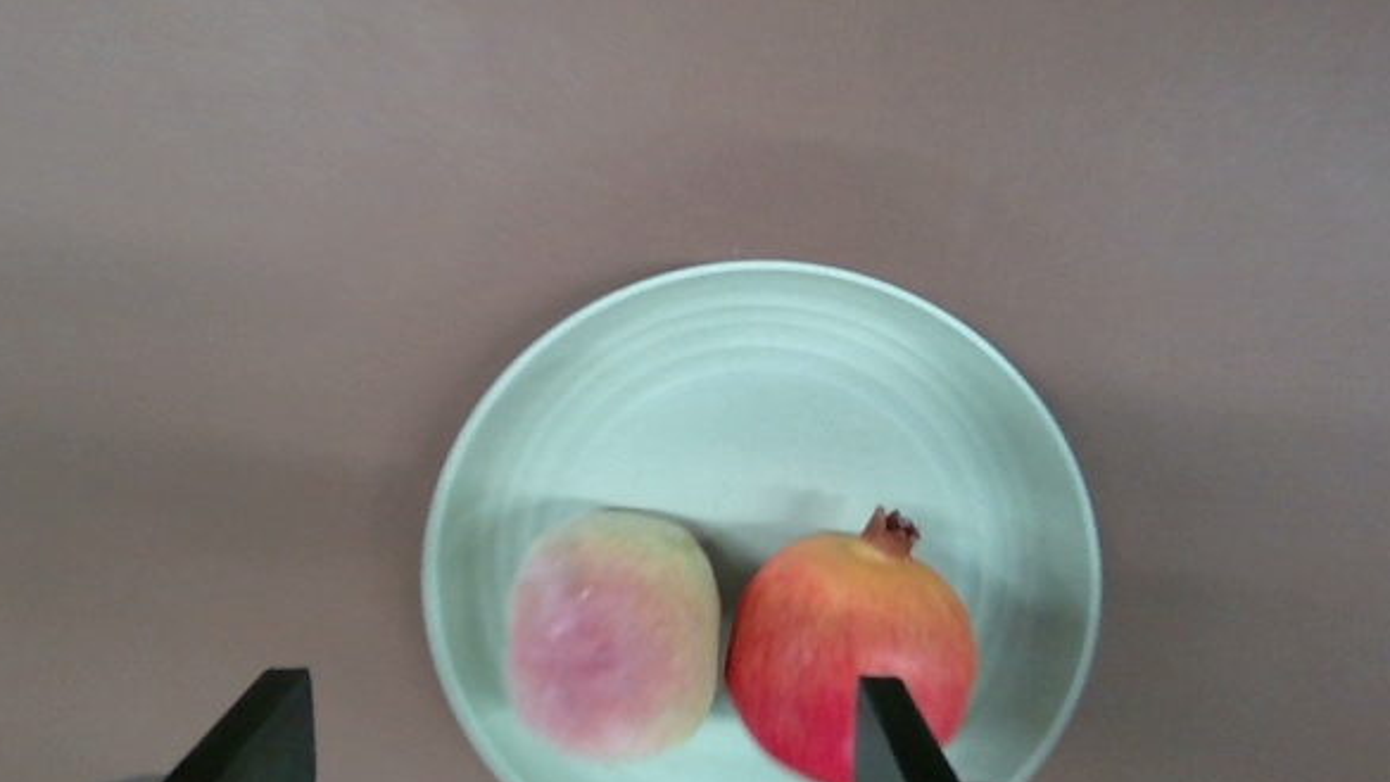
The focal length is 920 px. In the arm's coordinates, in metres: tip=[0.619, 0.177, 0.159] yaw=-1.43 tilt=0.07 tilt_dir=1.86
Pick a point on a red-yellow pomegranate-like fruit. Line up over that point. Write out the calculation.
Red-yellow pomegranate-like fruit: pixel (849, 652)
Spot straight below the gripper: (650, 471)
Offset right in the image ~ 0.061 m
Offset up in the image ~ -0.039 m
Image right, in the arm's axes = (cos(yaw), sin(yaw)) = (cos(-1.43), sin(-1.43)) = (0.140, -0.990)
Image up, in the arm's axes = (-sin(yaw), cos(yaw)) = (0.990, 0.140)
Move = offset right * image right + offset up * image up = 0.061 * (0.140, -0.990) + (-0.039) * (0.990, 0.140) = (-0.030, -0.066) m
Target = tip + move = (0.619, 0.177) + (-0.030, -0.066) = (0.589, 0.111) m
Length of the move = sqrt((-0.030)**2 + (-0.066)**2) = 0.072 m
Already lined up (within 0.02 m)? 0.072 >= 0.02, so no
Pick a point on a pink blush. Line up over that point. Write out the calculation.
Pink blush: pixel (611, 633)
Spot straight below the gripper: (650, 471)
Offset right in the image ~ -0.009 m
Offset up in the image ~ -0.036 m
Image right, in the arm's axes = (cos(yaw), sin(yaw)) = (cos(-1.43), sin(-1.43)) = (0.140, -0.990)
Image up, in the arm's axes = (-sin(yaw), cos(yaw)) = (0.990, 0.140)
Move = offset right * image right + offset up * image up = -0.009 * (0.140, -0.990) + (-0.036) * (0.990, 0.140) = (-0.037, 0.004) m
Target = tip + move = (0.619, 0.177) + (-0.037, 0.004) = (0.582, 0.181) m
Length of the move = sqrt((-0.037)**2 + 0.004**2) = 0.037 m
Already lined up (within 0.02 m)? 0.037 >= 0.02, so no
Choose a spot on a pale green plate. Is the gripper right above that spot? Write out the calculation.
Pale green plate: pixel (763, 357)
Spot straight below the gripper: (650, 471)
Offset right in the image ~ 0.039 m
Offset up in the image ~ 0.040 m
Image right, in the arm's axes = (cos(yaw), sin(yaw)) = (cos(-1.43), sin(-1.43)) = (0.140, -0.990)
Image up, in the arm's axes = (-sin(yaw), cos(yaw)) = (0.990, 0.140)
Move = offset right * image right + offset up * image up = 0.039 * (0.140, -0.990) + 0.040 * (0.990, 0.140) = (0.045, -0.033) m
Target = tip + move = (0.619, 0.177) + (0.045, -0.033) = (0.664, 0.144) m
Length of the move = sqrt(0.045**2 + (-0.033)**2) = 0.056 m
Lined up (within 0.02 m)? 0.056 >= 0.02, so no
